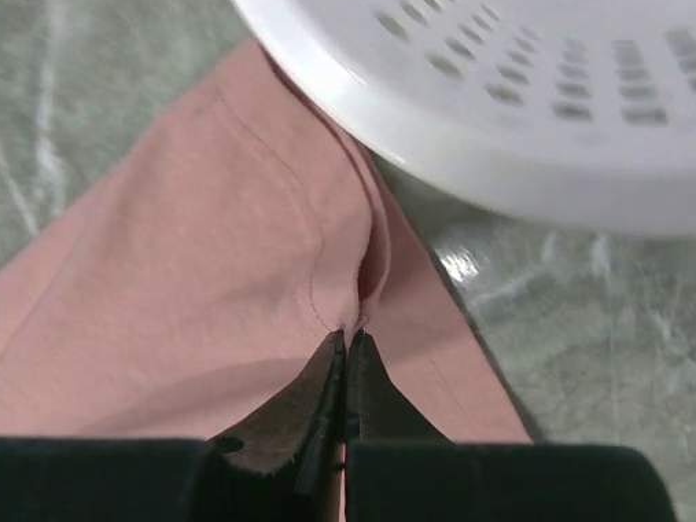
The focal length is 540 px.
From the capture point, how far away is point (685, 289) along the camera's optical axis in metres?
0.161

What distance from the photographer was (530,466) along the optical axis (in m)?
0.032

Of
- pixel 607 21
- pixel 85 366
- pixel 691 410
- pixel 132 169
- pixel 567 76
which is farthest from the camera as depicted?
pixel 85 366

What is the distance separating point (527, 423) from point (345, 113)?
0.160 m

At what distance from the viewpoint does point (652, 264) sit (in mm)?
162

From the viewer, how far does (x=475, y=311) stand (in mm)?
189

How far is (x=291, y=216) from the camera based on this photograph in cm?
19.6

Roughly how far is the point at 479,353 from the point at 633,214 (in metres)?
0.125

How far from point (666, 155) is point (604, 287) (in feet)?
0.334

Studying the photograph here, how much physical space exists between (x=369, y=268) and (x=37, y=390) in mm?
191

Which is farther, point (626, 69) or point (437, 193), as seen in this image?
point (437, 193)

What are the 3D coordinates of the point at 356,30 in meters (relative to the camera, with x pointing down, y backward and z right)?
(-0.037, -0.088, 0.001)

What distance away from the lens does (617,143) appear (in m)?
0.082

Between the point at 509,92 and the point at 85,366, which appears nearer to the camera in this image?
the point at 509,92

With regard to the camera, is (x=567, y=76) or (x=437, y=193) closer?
(x=567, y=76)

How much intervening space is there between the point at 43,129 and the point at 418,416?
0.207m

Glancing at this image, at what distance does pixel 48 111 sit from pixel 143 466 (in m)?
0.225

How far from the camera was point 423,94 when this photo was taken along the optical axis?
8.5 centimetres

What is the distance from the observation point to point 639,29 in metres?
0.126

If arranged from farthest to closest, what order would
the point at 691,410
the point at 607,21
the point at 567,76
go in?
1. the point at 691,410
2. the point at 607,21
3. the point at 567,76

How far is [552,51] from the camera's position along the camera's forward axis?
0.121 m

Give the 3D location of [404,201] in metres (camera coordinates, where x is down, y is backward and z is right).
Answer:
(-0.020, -0.182, 0.019)

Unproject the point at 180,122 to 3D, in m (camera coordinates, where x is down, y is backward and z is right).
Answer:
(-0.050, -0.198, -0.060)
